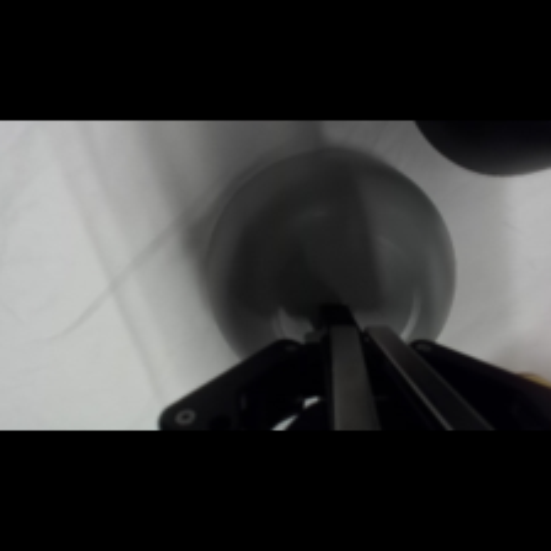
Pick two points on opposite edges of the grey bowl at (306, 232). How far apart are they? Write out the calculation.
Actual size ≈ 14.8 cm
Edges: (209, 260), (449, 238)
Apparent size = sqrt((449 - 209)^2 + (260 - 238)^2) = 241 px
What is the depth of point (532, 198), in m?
0.220
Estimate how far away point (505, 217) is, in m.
0.223
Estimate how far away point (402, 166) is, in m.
0.209
